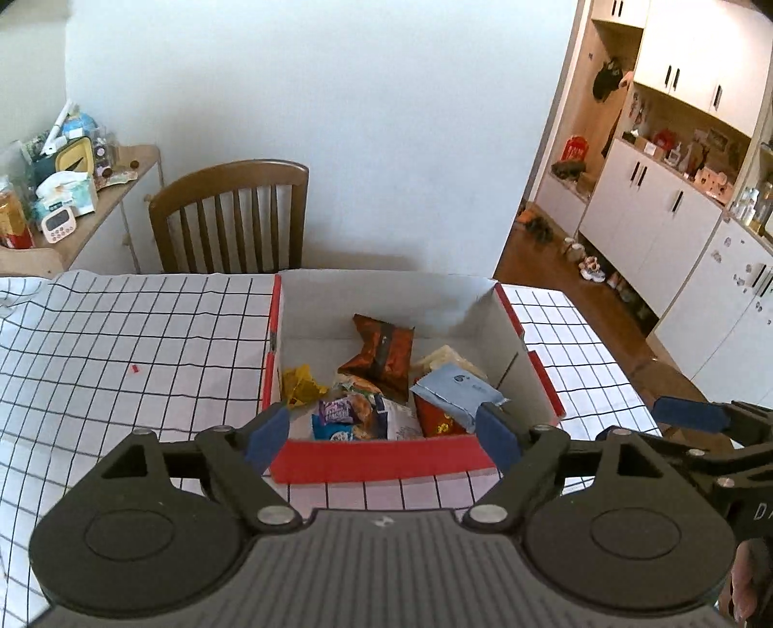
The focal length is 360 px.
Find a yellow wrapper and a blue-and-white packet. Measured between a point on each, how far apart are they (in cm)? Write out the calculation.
Yellow wrapper: at (300, 384), depth ≈ 38.2 cm
Blue-and-white packet: at (328, 429), depth ≈ 34.8 cm
Difference across the image ≈ 5.3 cm
Depth difference = 38.2 - 34.8 = 3.4 cm
Total distance = sqrt(difference across the image^2 + depth difference^2) = sqrt(5.3^2 + 3.4^2) = 6.3 cm
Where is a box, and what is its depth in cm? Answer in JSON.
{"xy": [381, 463], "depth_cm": 30.7}
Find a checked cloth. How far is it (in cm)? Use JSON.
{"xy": [121, 338], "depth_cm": 41.5}
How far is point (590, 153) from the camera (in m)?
2.446
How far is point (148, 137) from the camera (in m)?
0.840
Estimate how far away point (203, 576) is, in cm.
4.0
